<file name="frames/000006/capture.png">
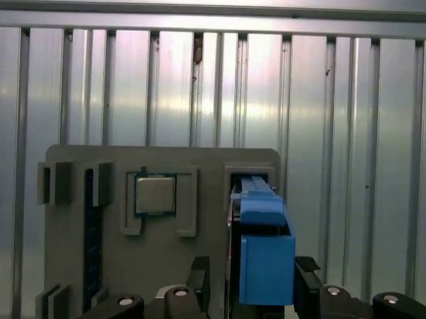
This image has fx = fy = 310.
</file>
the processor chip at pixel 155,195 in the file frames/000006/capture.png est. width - 3.3 centimeters
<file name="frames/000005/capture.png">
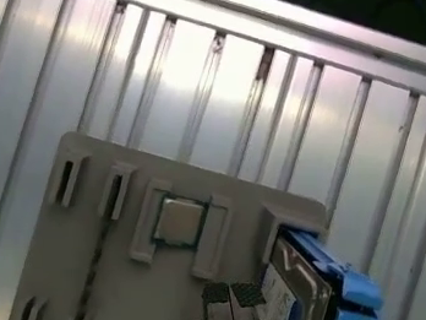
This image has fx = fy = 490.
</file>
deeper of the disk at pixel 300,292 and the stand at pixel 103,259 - the stand
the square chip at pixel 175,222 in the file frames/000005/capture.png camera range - 35.4 centimeters
